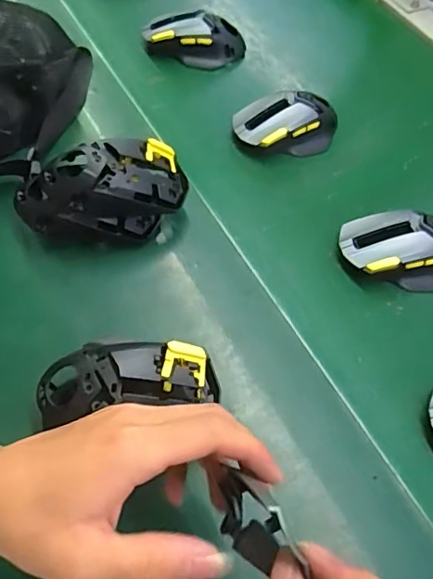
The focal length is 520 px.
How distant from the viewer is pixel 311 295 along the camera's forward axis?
457 mm

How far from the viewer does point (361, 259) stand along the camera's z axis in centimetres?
45.1

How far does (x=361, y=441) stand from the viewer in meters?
0.38

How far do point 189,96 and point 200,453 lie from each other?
442 mm

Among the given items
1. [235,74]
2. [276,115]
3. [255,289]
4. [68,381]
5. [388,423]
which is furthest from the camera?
[235,74]

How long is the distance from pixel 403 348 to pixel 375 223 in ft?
0.37

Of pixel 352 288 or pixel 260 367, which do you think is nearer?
pixel 260 367

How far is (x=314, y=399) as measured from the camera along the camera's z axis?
39.7 cm

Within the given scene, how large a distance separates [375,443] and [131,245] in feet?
0.82

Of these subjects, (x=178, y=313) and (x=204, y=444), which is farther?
(x=178, y=313)

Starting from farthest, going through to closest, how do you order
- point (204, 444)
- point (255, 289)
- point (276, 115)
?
point (276, 115), point (255, 289), point (204, 444)

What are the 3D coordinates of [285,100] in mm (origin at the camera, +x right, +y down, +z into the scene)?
(69, -191, 526)

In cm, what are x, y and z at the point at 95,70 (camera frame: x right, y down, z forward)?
(-13.2, -23.7, 56.1)

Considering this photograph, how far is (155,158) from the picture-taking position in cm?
44.8

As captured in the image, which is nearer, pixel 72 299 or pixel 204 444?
pixel 204 444

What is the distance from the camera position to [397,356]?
43.3 centimetres

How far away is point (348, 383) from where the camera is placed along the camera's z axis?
0.42m

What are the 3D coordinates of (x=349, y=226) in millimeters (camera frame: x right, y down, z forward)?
(119, -56, 472)

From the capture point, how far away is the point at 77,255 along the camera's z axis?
44.7 centimetres

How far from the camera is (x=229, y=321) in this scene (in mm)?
424

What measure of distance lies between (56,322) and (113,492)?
0.21 meters

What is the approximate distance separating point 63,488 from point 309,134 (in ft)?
1.41

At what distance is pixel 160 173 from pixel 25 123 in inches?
5.90
